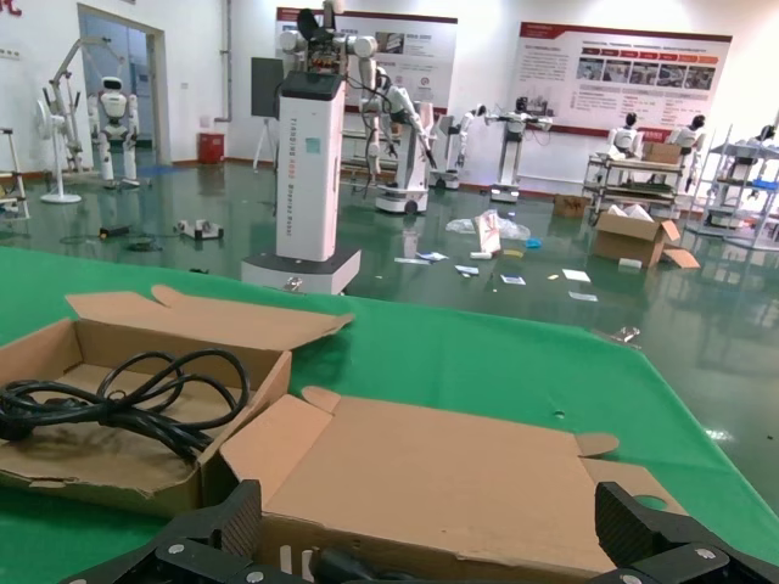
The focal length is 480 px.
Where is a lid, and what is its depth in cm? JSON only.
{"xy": [304, 327], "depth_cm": 62.5}
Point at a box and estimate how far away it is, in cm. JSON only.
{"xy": [93, 462], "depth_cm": 38.2}
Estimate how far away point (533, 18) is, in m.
6.146
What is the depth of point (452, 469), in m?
0.378
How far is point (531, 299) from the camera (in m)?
3.284
